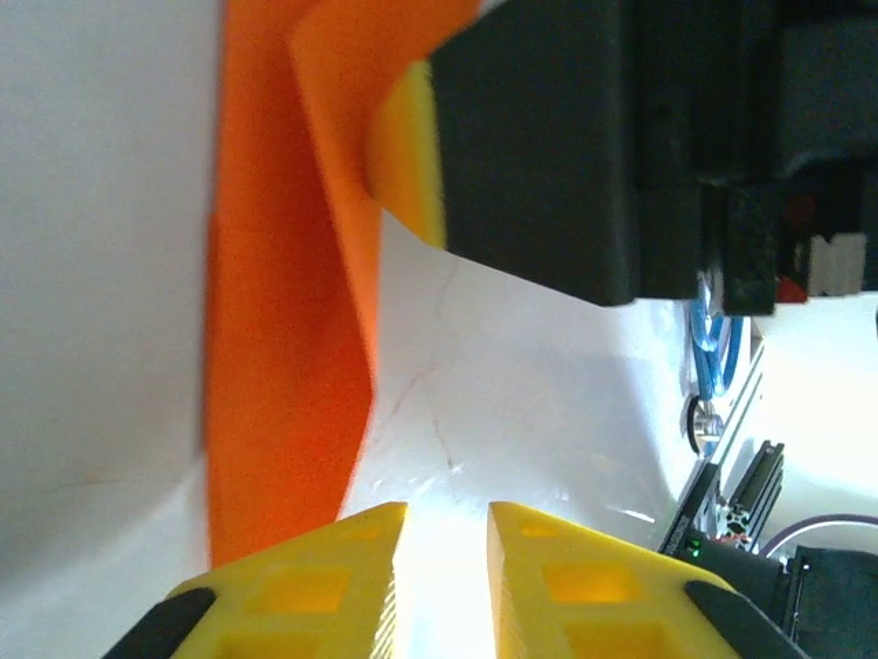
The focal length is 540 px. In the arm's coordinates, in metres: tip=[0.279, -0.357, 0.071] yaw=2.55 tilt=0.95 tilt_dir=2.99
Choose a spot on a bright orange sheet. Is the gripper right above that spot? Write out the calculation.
Bright orange sheet: at (309, 69)
Going straight down, the gripper lands at: (274, 466)
Gap right in the image ~ 0.009 m
Gap up in the image ~ 0.090 m
Image right, in the arm's axes = (cos(yaw), sin(yaw)) = (cos(2.55), sin(2.55)) = (-0.830, 0.558)
Image up, in the arm's axes = (-sin(yaw), cos(yaw)) = (-0.558, -0.830)
Move = gap right * image right + gap up * image up = 0.009 * (-0.830, 0.558) + 0.090 * (-0.558, -0.830) = (-0.058, -0.070) m
Goal = tip + move = (0.279, -0.357) + (-0.058, -0.070) = (0.221, -0.427) m
Distance to move = sqrt((-0.058)**2 + (-0.070)**2) = 0.091 m
Lined up (within 0.02 m)? 0.091 >= 0.02, so no
